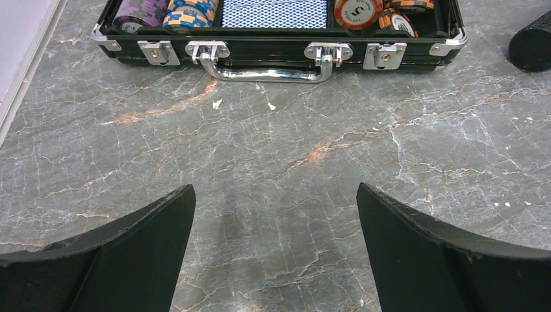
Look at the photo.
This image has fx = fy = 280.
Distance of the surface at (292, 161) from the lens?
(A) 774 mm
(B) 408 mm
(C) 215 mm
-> C
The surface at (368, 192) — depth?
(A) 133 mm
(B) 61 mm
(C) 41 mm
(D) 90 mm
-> A
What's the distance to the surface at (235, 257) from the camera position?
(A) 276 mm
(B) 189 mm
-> B
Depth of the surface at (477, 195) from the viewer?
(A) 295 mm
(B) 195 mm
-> B
